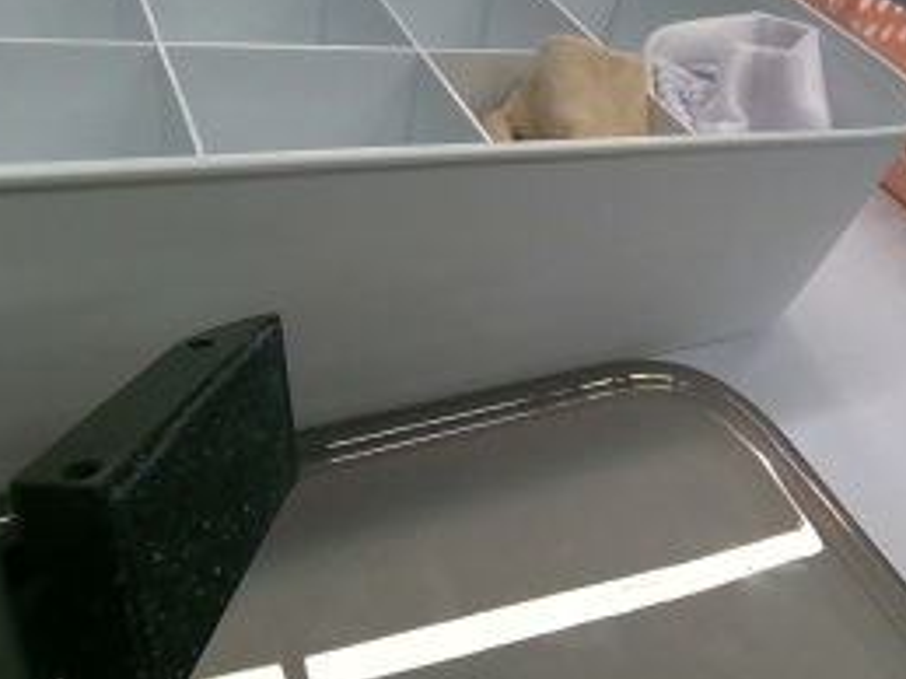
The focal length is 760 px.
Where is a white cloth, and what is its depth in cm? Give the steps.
Pixel: (736, 64)
Opposite edges: (653, 78), (821, 69)
Apparent size = √((821 - 653)² + (78 - 69)²) = 168 px
Physical size ≈ 5.2 cm
Depth = focal length · physical size / apparent size = 760 · 5.2 / 168 = 23.5 cm
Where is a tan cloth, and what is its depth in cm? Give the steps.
Pixel: (575, 99)
Opposite edges: (514, 89), (643, 84)
Apparent size = √((643 - 514)² + (89 - 84)²) = 129 px
Physical size ≈ 3.6 cm
Depth = focal length · physical size / apparent size = 760 · 3.6 / 129 = 21.2 cm
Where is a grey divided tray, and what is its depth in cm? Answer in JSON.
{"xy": [141, 141], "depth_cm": 17.7}
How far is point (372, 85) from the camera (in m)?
0.196
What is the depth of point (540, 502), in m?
0.172
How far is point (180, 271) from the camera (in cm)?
11.7
